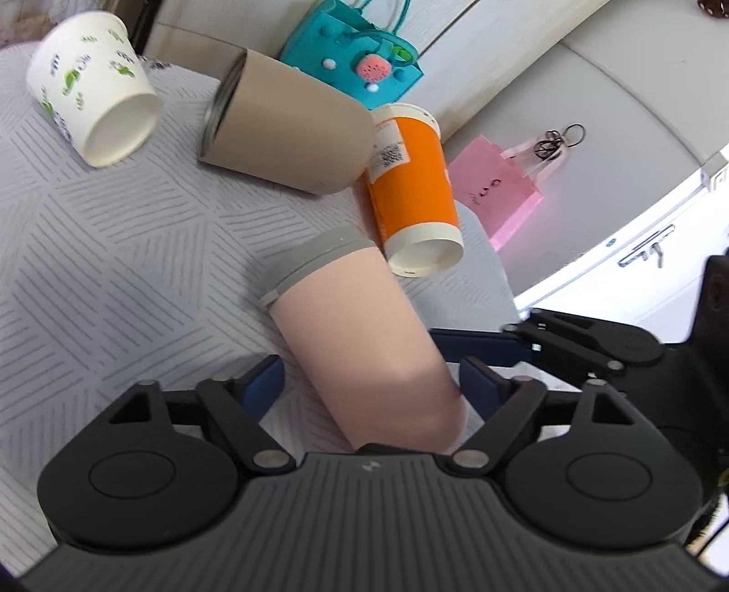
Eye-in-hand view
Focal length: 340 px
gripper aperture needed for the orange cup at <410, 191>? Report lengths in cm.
Approximately 6.4 centimetres.
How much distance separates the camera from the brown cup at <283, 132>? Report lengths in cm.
Approximately 17.1 centimetres.
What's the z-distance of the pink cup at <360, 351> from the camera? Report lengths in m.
Approximately 0.132 metres.
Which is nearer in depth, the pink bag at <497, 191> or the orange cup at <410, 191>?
The orange cup.
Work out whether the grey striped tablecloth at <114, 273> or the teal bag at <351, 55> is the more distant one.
The teal bag.
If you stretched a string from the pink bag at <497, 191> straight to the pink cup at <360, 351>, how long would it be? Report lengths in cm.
Approximately 88.9 centimetres.
